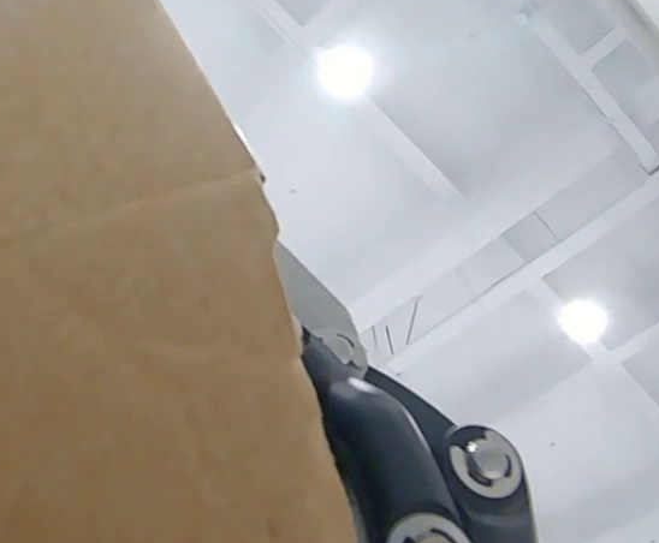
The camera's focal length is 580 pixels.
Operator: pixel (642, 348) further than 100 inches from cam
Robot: Yes
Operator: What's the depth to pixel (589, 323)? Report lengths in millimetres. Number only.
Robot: 6937
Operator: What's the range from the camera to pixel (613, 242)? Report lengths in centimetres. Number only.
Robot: 655.4
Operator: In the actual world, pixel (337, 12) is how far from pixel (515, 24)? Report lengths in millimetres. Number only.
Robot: 1784
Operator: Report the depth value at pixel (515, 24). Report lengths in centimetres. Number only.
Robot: 590.9
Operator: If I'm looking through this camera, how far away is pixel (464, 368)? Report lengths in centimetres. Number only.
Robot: 735.4
